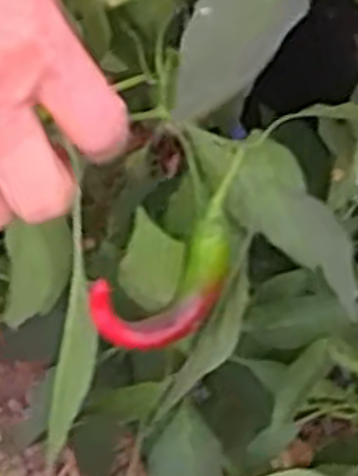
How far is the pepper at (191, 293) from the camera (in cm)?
36.2
